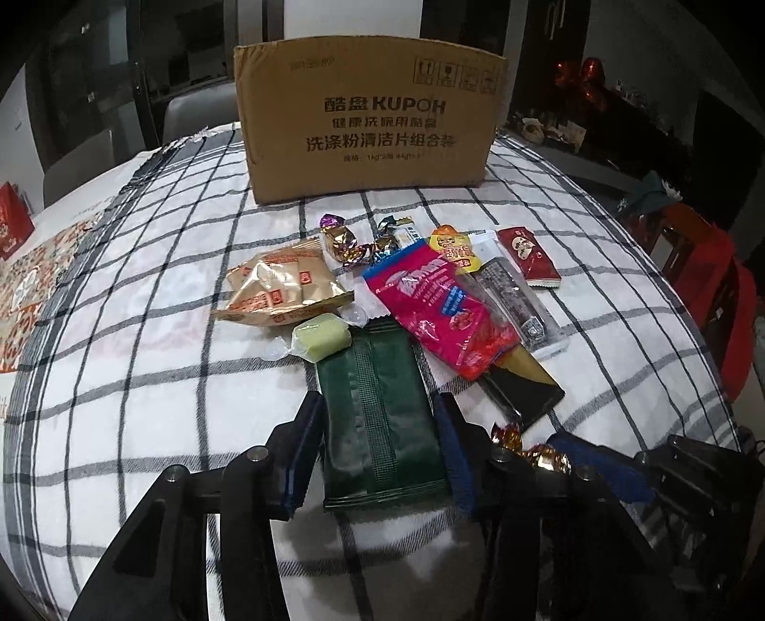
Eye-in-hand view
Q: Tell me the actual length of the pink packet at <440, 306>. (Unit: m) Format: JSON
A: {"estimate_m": 0.072}
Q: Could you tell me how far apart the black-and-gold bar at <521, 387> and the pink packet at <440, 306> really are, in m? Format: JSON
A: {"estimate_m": 0.059}
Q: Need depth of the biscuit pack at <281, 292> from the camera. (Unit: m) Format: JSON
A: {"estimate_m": 0.133}
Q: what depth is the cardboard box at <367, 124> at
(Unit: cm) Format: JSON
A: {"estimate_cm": 20.1}
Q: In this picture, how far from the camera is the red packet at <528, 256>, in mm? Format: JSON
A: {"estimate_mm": 192}
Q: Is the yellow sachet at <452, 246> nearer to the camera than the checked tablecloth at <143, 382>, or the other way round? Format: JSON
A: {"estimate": "checked tablecloth"}
